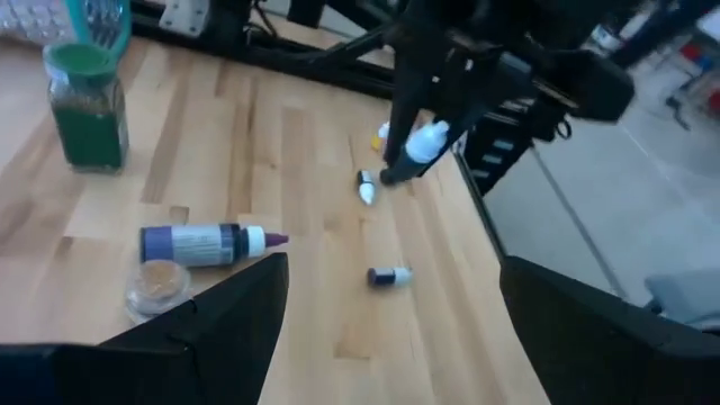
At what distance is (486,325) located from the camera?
38.8 cm

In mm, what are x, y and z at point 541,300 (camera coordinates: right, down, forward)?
(43, 23, 86)

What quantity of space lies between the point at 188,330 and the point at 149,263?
21.3 cm

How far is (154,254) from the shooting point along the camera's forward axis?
277mm

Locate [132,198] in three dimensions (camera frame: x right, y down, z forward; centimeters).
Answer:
(-21.1, -0.7, 33.1)

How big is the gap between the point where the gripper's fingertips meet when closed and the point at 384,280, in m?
0.257

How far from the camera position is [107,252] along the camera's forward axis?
11.54 inches

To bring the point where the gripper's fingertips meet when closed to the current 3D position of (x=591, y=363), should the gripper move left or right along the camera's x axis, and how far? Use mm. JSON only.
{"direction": "right", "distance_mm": 35}

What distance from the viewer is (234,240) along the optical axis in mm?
307

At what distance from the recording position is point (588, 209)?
2351mm

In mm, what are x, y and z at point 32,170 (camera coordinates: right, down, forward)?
(-287, -31, 312)

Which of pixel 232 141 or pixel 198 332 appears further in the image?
pixel 232 141

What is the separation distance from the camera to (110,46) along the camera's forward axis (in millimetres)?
416

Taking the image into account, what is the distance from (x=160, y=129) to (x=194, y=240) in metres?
0.173

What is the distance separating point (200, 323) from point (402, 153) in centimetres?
15.5

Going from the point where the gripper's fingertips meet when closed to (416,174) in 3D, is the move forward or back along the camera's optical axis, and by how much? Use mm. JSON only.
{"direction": "forward", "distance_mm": 106}

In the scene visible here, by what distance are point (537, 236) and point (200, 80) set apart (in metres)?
1.903

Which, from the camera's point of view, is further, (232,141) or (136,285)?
(232,141)

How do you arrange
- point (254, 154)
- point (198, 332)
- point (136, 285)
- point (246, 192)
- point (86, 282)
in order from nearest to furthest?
1. point (198, 332)
2. point (136, 285)
3. point (86, 282)
4. point (246, 192)
5. point (254, 154)

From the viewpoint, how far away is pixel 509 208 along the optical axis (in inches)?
79.37

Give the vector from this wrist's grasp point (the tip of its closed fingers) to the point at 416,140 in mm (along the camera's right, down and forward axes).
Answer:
(18, -54, 84)

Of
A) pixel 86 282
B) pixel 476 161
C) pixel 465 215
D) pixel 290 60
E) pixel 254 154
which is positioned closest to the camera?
pixel 86 282

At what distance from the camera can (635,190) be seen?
9.192ft

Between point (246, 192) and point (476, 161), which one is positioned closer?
point (246, 192)

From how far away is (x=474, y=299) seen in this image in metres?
0.405

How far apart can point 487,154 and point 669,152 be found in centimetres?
412.9

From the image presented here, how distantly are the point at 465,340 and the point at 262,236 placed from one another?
225mm
